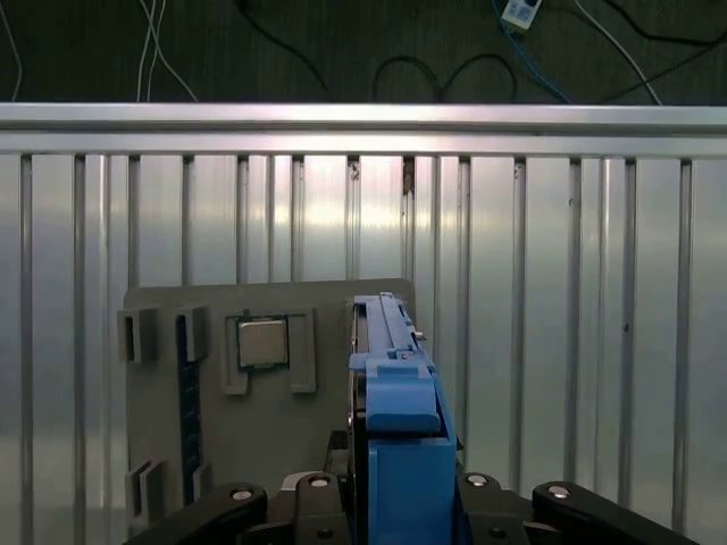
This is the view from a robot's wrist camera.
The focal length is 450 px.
**Question:** how much deeper in the frame is the point at (220,86) than the point at (245,328)
**Answer:** 0.856 m

**Question:** Work out how far the point at (509,463) is from the camera's viewpoint.
**Answer:** 0.327 m

**Question:** 0.4 m — is the point at (354,293) closer than that to the camera?
**Answer:** yes

**Question:** Distance of the point at (334,212) from the lens?
**Answer:** 0.326 m

